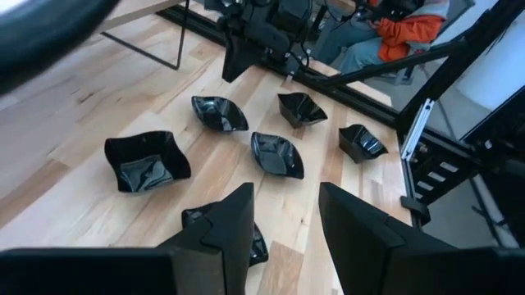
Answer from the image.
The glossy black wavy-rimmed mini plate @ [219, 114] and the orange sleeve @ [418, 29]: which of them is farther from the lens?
The orange sleeve
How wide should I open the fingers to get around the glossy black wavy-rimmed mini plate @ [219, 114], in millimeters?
84mm
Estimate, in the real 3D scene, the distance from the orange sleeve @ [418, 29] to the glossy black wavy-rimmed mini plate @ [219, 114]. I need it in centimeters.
192.6cm
